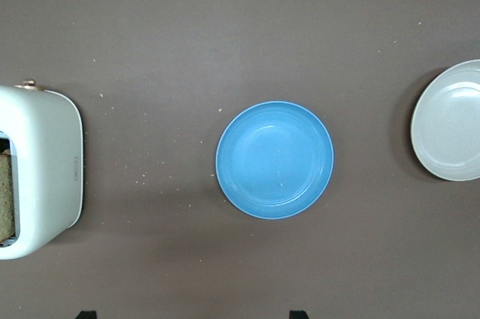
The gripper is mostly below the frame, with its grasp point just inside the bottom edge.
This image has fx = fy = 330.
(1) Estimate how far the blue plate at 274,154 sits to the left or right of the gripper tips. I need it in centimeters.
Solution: Right: 11.2 centimeters
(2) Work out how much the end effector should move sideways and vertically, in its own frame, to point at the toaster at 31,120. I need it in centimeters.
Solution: Left: 21.3 centimeters; up: 13.2 centimeters
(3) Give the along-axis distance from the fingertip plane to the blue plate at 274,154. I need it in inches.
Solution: Approx. 15.9 inches
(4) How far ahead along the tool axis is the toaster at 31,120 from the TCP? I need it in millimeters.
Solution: Approx. 238 millimeters
